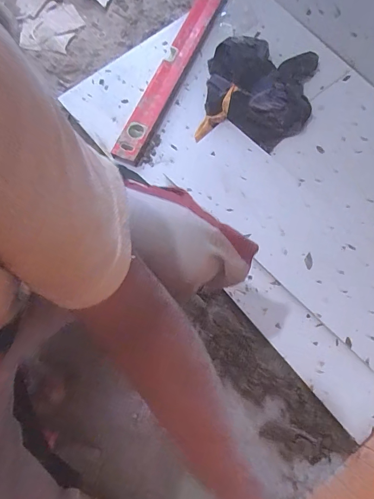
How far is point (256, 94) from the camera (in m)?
0.82
